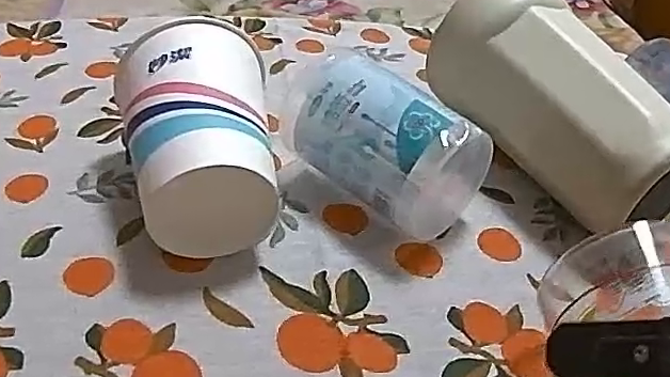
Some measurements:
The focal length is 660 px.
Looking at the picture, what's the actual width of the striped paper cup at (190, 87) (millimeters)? 54 mm
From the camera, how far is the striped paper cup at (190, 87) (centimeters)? 24.2 cm
